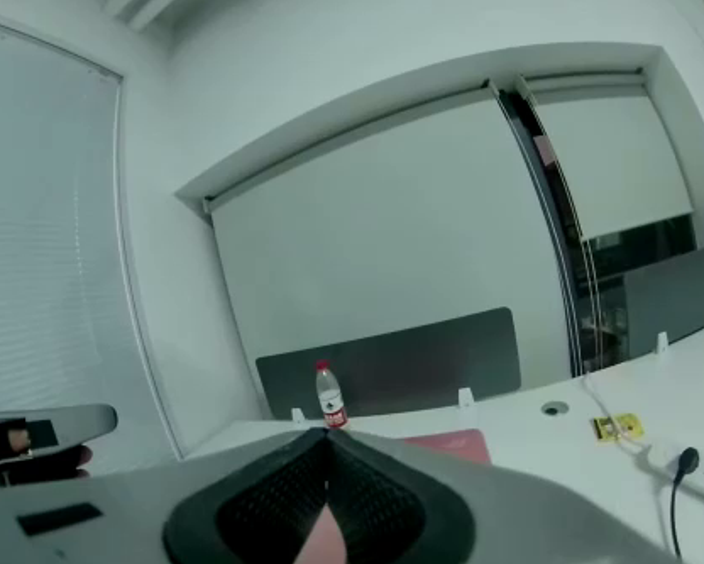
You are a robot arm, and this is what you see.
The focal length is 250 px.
Please report the distance between the lens and the surface at (x=136, y=234). A rough figure will do. Reply in plain English.
Its depth is about 732mm.

I want to know how far the surface at (x=175, y=148) is from the camera. A rough figure will do. Reply in plain English.
It's about 953mm away.

Which of the surface at (x=190, y=197) and the surface at (x=423, y=244) is at the greater distance from the camera? Reply in plain English.
The surface at (x=190, y=197), it's more distant.

Tell me the distance between the camera and the surface at (x=408, y=251). A rough figure will do. Reply in plain English.
Roughly 855mm.

Please determine how far apart the surface at (x=136, y=234) and the surface at (x=423, y=244) are. A rough figure will do. Reply in plain English.
It's about 1014mm.

Determine whether the surface at (x=439, y=176) is located at a distance greater than 1000mm from the camera. Yes or no?
No

